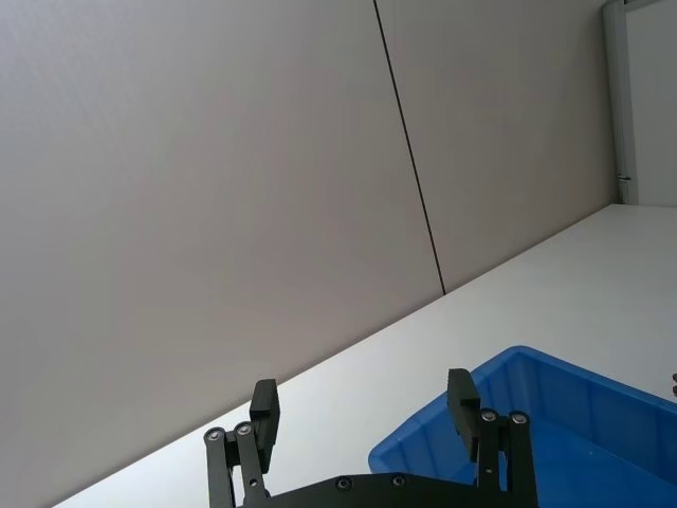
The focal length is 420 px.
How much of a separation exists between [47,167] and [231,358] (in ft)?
0.933

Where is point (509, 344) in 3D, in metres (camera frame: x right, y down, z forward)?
(0.200, 0.115, 0.492)

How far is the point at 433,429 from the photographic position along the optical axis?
0.321 meters

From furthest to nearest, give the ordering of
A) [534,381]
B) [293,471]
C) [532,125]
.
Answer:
[532,125], [293,471], [534,381]

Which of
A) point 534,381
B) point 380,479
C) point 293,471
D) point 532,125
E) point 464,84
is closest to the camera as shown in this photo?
point 380,479

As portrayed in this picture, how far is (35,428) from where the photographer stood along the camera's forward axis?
42.4cm

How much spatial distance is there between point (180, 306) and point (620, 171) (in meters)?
0.776

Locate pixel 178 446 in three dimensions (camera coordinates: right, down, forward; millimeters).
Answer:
(-184, 225, 468)

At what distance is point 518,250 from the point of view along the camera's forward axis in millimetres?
720

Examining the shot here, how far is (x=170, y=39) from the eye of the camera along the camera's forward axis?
43.9cm

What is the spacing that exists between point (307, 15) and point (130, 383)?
476mm

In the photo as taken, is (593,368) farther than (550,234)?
No

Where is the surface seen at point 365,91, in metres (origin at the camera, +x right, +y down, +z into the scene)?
(0.033, -0.206, 0.549)

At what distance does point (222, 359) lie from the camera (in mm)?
507

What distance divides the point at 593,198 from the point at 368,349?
54.4 cm

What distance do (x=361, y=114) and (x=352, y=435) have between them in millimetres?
388

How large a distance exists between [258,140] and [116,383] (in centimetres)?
31.7

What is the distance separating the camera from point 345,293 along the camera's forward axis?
1.897 feet

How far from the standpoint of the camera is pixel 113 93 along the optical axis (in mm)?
422

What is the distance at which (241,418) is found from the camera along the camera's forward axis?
1.595 feet

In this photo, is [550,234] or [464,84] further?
[550,234]

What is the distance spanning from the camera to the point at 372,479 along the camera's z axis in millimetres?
126

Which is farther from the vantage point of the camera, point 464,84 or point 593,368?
point 464,84
